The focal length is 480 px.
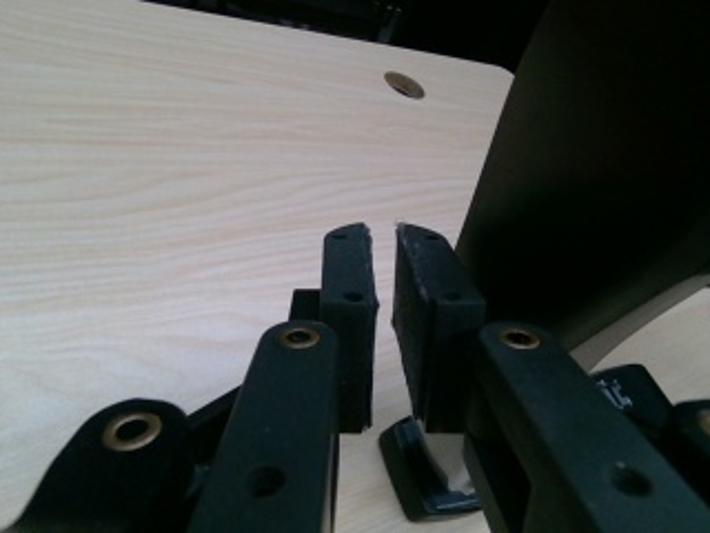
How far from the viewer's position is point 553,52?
0.089 metres

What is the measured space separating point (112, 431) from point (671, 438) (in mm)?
70

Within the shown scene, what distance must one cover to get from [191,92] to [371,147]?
15.3 centimetres

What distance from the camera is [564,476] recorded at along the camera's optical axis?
0.166 feet

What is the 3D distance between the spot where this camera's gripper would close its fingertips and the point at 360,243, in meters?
0.010

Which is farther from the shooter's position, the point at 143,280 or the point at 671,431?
the point at 143,280

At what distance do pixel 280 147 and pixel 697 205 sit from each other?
12.92 inches

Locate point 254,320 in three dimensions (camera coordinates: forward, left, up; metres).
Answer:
(0.264, 0.055, -0.030)

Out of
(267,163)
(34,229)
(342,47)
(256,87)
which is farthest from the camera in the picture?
(342,47)

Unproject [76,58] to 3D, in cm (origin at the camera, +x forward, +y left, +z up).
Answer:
(34.0, 20.0, 14.9)

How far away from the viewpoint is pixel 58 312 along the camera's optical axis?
0.734 ft

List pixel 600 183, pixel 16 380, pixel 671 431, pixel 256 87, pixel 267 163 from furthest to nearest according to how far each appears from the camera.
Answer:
pixel 256 87
pixel 267 163
pixel 16 380
pixel 600 183
pixel 671 431

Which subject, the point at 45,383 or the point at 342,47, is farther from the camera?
the point at 342,47

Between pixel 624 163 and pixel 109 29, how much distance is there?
41.8 centimetres

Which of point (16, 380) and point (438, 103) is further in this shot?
point (438, 103)

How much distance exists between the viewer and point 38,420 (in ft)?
0.633

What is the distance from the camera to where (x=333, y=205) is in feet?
1.157

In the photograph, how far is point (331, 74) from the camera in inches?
18.88

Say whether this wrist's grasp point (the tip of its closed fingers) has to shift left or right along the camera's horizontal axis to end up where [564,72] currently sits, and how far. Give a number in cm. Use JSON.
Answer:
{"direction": "right", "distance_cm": 3.0}

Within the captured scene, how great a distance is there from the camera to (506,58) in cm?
129.7

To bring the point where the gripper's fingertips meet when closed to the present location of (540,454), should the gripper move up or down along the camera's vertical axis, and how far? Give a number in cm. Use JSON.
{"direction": "down", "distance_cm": 2.0}

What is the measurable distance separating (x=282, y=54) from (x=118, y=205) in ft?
0.865

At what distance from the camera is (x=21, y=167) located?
26.5 centimetres

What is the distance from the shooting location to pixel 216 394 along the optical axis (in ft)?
0.752

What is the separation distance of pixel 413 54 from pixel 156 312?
487mm

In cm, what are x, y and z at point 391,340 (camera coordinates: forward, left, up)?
(29.2, -2.2, -4.5)

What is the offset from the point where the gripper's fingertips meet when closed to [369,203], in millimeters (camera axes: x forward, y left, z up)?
(259, -3, 50)
